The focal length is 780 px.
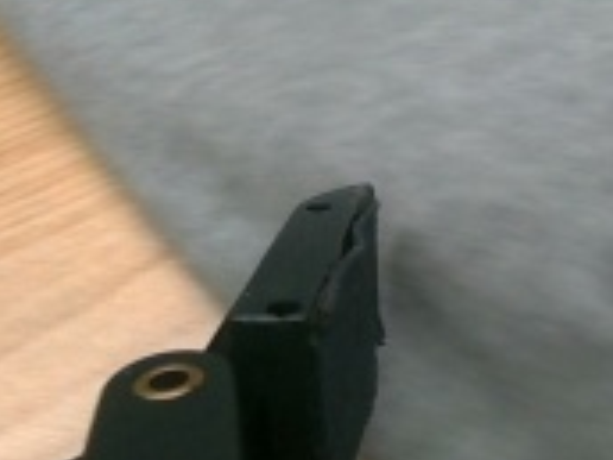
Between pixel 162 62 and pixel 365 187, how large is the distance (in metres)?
0.06

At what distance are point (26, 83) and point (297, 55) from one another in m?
0.05

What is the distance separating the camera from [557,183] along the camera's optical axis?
0.355ft

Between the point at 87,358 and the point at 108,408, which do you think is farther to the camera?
the point at 87,358

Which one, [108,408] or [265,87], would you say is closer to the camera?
[108,408]

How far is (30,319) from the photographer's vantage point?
133 millimetres

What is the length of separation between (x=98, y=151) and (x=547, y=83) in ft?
0.26

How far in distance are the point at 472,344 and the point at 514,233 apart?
1.7 centimetres

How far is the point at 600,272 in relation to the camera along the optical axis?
0.10 metres

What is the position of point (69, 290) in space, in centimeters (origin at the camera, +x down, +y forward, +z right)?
(1.0, 13.4, -3.7)

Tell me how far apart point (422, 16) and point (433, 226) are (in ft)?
0.18

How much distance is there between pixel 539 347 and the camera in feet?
0.31

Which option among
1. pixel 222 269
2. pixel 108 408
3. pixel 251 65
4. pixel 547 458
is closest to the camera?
pixel 108 408

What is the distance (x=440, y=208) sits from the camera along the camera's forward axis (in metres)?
0.11

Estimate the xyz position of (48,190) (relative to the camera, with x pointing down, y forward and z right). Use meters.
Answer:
(-0.007, 0.144, -0.043)

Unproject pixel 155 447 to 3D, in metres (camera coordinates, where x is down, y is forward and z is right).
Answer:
(0.016, 0.063, -0.011)

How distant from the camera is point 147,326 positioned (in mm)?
129

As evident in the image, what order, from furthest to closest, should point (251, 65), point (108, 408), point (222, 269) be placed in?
1. point (251, 65)
2. point (222, 269)
3. point (108, 408)

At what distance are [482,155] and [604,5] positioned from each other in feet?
0.16

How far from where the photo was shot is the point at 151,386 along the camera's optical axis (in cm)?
7.1

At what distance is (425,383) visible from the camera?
97 mm

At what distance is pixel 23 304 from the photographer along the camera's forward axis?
134 mm

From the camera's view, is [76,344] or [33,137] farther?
[33,137]
